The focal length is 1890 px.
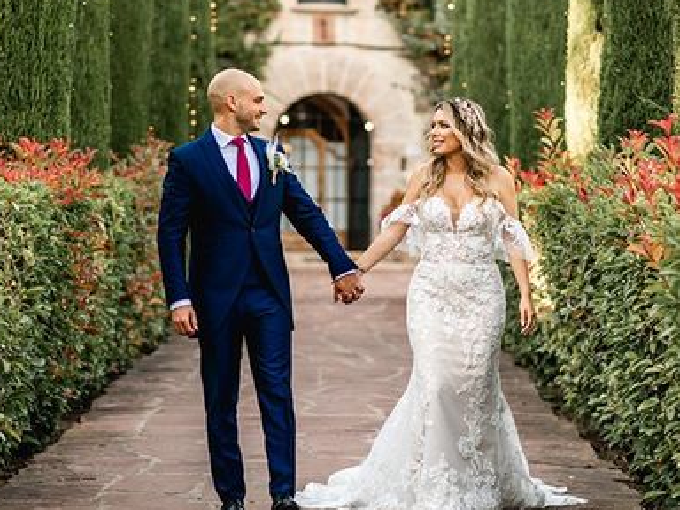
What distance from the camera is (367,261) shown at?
8553 mm

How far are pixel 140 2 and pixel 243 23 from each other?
48.2 ft

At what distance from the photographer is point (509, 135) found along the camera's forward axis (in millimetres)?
19575

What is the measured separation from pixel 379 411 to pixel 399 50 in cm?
2218

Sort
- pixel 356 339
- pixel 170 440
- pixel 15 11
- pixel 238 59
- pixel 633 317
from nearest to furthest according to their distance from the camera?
1. pixel 633 317
2. pixel 170 440
3. pixel 15 11
4. pixel 356 339
5. pixel 238 59

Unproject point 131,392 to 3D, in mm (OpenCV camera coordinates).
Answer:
(-1422, 938, 12959)

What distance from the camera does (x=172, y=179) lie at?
7725 mm

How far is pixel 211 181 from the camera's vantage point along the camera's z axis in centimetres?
769

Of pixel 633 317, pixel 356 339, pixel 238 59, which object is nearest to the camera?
pixel 633 317

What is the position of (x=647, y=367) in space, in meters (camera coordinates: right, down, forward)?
(1.27, 0.47, 7.88)

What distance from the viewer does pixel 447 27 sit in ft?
108

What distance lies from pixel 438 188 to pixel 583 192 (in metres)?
2.60

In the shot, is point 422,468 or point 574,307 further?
point 574,307

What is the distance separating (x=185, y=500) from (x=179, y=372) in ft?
20.5

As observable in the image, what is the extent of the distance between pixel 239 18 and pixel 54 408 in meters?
22.8

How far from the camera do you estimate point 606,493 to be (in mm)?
8602

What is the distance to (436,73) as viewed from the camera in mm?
33261

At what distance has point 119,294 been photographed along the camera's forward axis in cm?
1358

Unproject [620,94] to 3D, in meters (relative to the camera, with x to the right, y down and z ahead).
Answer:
(1.78, -1.02, 12.00)

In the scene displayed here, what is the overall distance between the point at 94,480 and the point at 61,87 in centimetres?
444

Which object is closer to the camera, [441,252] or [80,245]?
[441,252]

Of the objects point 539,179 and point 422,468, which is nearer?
point 422,468

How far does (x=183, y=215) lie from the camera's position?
7.72 metres
